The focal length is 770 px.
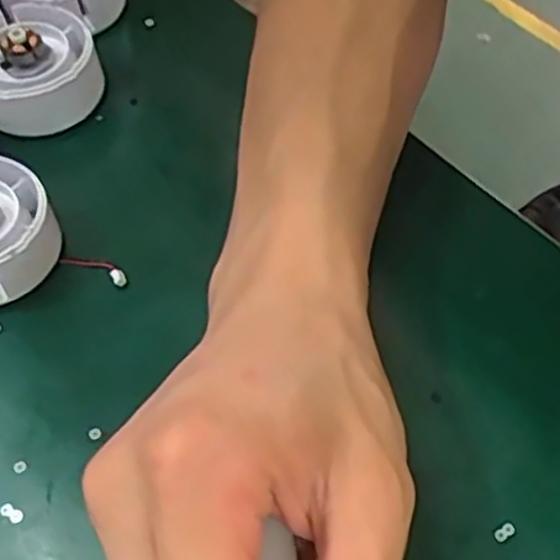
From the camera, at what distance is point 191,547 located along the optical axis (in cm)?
15.4

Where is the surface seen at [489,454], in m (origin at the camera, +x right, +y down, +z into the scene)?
(0.069, 0.058, 0.245)

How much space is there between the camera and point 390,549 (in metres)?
0.177

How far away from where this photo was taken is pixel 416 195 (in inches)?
11.79

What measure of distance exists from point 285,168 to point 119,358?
87 millimetres

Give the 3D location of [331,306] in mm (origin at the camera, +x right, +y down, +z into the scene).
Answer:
(15, 8, 214)

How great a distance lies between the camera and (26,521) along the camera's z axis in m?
0.235

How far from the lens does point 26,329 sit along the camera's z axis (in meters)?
0.276

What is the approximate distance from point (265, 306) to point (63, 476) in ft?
0.295

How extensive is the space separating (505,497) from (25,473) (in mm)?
152

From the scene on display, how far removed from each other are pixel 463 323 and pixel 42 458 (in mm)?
151

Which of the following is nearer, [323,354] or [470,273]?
[323,354]

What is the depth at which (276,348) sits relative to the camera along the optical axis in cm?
19.3

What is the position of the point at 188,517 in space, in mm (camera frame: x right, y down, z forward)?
(-19, 49, 155)

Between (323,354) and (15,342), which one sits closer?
(323,354)

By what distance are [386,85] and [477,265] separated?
0.074 meters

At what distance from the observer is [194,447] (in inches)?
6.29

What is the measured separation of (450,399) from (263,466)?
0.369ft

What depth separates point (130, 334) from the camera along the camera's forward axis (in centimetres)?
27.7

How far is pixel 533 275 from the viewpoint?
0.948 feet
